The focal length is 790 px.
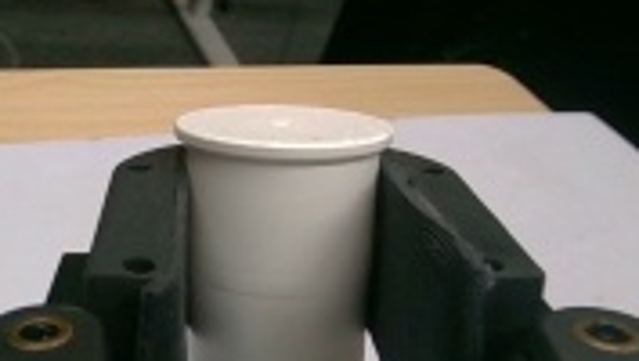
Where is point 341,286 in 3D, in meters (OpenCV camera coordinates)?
(0.002, 0.014, 0.101)

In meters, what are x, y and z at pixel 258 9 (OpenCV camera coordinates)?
(-0.166, -0.447, 2.063)

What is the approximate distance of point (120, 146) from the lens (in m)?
0.42

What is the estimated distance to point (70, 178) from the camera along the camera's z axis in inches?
15.15

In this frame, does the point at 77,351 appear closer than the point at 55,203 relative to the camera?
Yes

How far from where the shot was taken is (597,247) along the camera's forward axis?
0.49 meters

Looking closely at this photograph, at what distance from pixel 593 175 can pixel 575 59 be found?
0.69m

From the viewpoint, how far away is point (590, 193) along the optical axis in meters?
0.54

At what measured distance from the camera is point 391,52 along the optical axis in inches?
58.73

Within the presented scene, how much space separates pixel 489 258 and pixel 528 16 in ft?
4.22

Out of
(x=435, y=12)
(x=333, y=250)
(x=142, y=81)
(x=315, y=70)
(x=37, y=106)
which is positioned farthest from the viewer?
(x=435, y=12)

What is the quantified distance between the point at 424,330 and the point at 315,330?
1.6cm

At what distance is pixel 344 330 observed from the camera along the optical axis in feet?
0.34

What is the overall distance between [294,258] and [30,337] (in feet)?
0.12

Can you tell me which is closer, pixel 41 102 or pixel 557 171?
pixel 41 102

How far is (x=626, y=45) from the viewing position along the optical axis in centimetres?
111.2

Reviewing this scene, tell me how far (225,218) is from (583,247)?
1.394 feet

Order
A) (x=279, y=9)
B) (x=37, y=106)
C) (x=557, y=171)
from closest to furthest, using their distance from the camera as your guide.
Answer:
(x=37, y=106)
(x=557, y=171)
(x=279, y=9)

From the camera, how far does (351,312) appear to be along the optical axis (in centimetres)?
10.3

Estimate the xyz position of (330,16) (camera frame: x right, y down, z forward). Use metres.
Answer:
(0.022, -0.444, 2.162)

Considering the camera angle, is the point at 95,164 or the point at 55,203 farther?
the point at 95,164

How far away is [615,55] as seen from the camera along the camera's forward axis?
112.8 centimetres

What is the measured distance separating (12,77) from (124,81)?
0.234 feet
